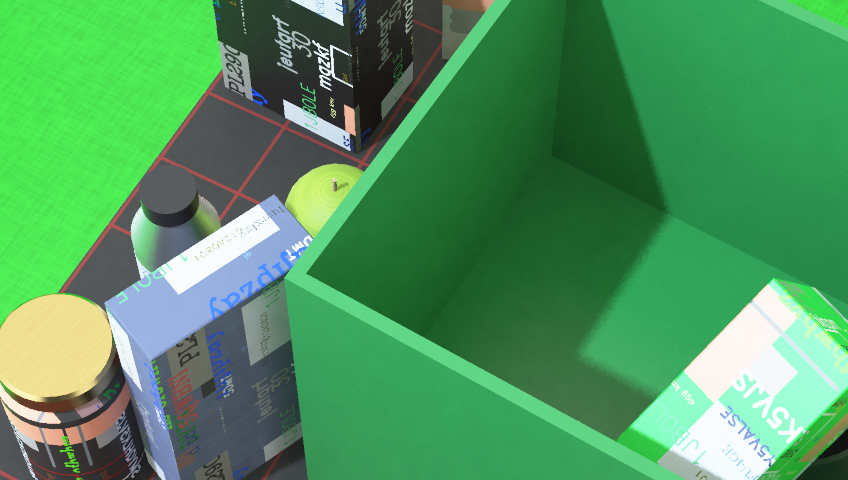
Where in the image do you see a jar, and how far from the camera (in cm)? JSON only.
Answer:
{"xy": [68, 391], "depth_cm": 97.7}

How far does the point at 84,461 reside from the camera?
1.030 metres

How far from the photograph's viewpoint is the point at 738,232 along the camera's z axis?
44.98 inches

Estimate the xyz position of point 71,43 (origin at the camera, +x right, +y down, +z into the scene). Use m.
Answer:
(-0.384, -0.214, 2.176)

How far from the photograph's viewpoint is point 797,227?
1106 mm

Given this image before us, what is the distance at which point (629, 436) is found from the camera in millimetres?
926

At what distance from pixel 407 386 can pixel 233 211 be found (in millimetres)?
294

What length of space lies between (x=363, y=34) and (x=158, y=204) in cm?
16.4

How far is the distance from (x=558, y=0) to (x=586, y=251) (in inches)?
6.73

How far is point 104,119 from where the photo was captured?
2.123 meters

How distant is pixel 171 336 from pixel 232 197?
26.0 cm

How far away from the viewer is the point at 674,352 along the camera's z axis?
1.121m

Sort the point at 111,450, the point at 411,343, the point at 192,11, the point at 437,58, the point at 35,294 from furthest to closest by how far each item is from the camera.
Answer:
the point at 192,11
the point at 35,294
the point at 437,58
the point at 111,450
the point at 411,343

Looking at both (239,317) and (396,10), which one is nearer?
(239,317)

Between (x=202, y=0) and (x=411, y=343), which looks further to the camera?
(x=202, y=0)

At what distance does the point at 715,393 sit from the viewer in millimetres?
910

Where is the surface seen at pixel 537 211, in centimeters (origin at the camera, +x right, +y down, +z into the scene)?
(6.7, -1.7, 117.0)

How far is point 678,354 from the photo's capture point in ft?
3.675
